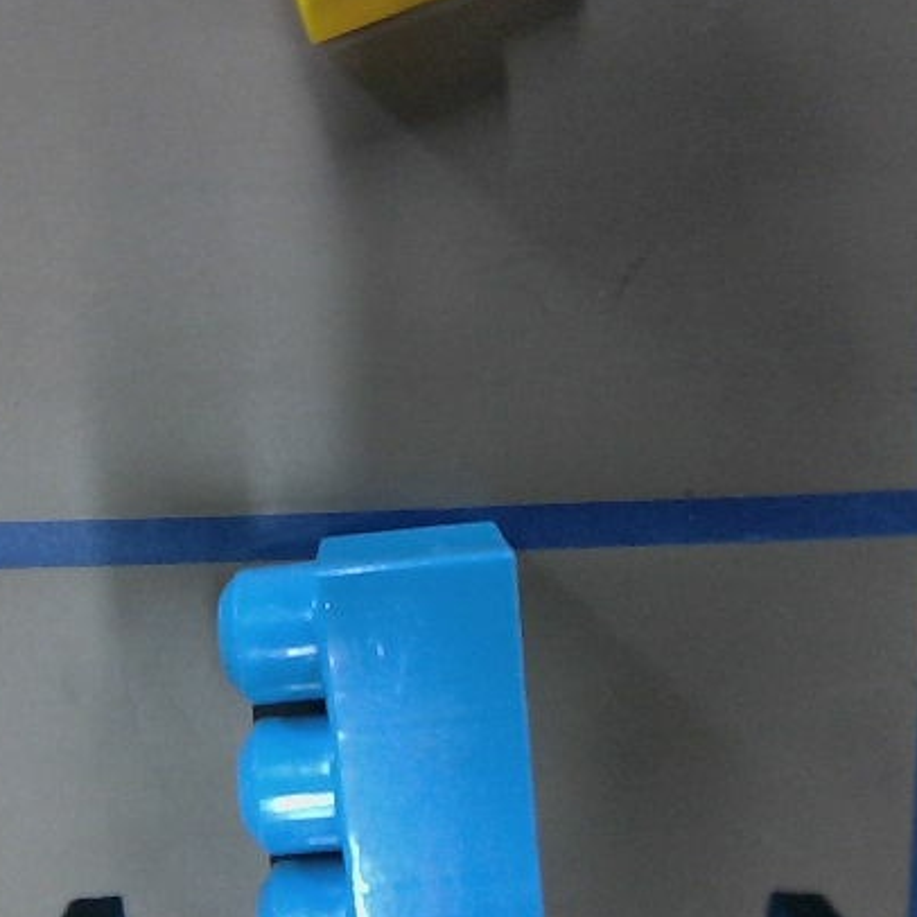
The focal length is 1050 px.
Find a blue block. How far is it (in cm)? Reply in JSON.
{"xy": [396, 798], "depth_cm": 19.5}
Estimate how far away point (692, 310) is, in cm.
21.0
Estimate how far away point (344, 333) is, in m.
0.211
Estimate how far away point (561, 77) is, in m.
0.203
